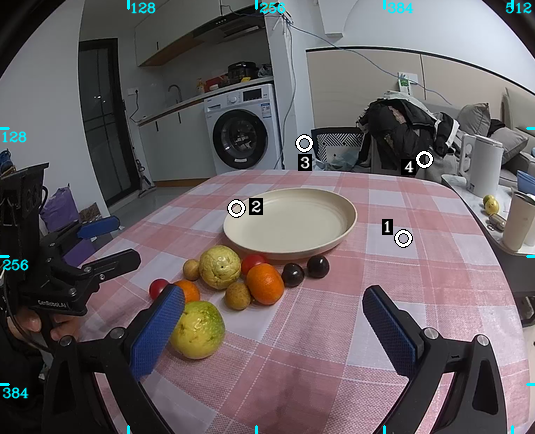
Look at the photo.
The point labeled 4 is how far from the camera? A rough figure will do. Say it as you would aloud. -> One hundred four centimetres
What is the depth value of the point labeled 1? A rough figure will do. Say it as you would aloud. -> Twenty-eight centimetres
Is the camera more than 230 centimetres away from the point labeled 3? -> No
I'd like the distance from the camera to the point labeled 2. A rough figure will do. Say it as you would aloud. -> Thirty-nine centimetres
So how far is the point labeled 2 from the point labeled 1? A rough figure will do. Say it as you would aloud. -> Twenty-nine centimetres
